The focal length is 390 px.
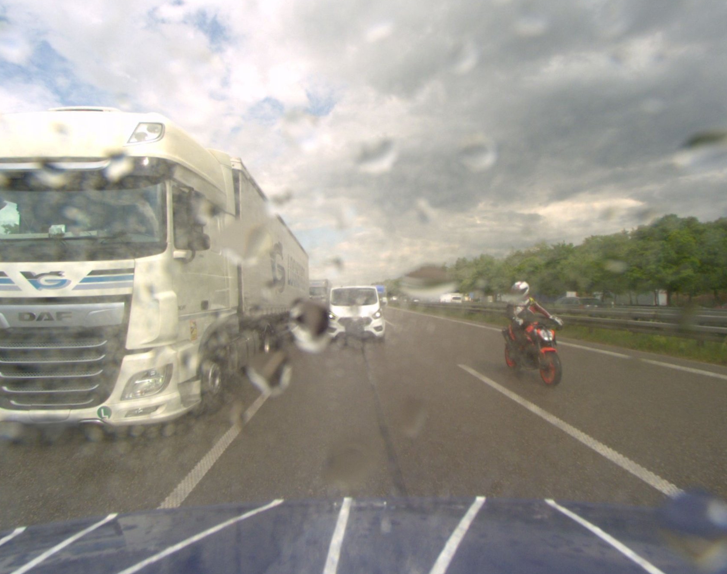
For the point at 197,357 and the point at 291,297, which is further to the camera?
the point at 291,297

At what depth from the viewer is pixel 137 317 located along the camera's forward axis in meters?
3.87

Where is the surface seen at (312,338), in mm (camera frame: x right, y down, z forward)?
(-2217, 2157, 16285)

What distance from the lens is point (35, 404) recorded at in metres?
3.82

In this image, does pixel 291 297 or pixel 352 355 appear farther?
pixel 291 297

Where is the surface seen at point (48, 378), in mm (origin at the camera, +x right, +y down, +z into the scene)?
(-3183, 921, 3778)

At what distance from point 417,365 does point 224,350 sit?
185 inches

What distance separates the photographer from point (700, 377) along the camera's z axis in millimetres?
7307

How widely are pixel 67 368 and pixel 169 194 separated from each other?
6.90 ft

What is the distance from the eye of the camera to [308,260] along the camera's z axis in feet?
65.4

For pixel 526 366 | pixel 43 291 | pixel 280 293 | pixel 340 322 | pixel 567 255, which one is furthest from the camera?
pixel 567 255

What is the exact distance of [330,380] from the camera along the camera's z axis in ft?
25.9

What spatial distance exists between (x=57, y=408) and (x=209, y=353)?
6.33 ft

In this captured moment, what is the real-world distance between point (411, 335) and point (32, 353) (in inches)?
530

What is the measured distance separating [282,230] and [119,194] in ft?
25.1

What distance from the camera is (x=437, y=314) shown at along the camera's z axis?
31715 mm

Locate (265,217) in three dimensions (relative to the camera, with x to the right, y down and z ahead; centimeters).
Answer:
(-235, -164, 923)

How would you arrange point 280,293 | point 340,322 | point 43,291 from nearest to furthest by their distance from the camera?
point 43,291 < point 280,293 < point 340,322

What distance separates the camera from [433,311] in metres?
34.3

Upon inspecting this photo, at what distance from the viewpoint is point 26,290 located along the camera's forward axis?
381 centimetres

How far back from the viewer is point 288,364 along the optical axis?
32.6 ft

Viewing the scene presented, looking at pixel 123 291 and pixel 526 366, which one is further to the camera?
pixel 526 366

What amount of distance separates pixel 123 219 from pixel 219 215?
141 centimetres
